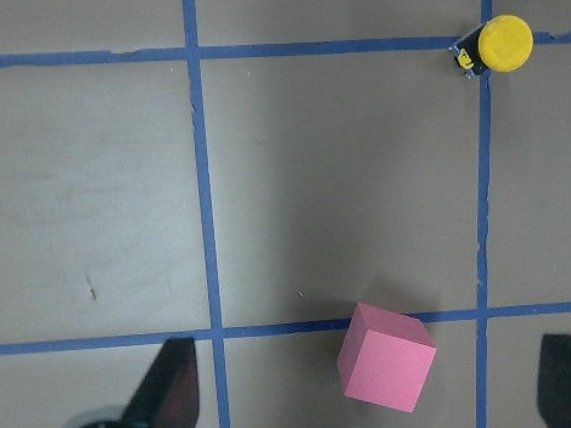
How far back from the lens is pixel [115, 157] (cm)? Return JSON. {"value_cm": 47.4}
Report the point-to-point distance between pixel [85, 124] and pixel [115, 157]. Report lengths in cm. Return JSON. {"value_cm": 3.4}
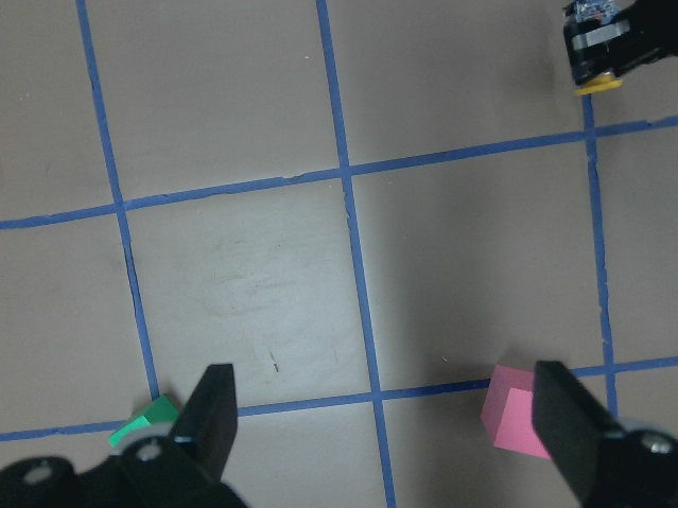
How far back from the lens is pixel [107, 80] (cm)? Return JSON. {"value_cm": 50.2}
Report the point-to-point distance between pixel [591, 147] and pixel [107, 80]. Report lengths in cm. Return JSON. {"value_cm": 48.4}
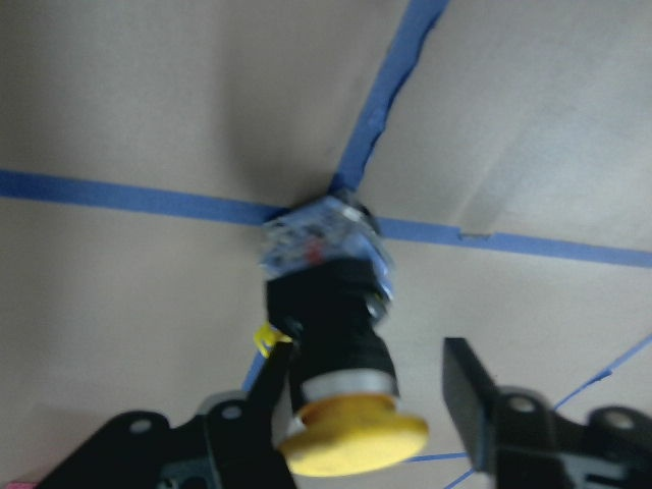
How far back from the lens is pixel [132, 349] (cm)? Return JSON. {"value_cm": 20.3}
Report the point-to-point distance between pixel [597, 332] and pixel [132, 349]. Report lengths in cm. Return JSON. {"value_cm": 25.5}
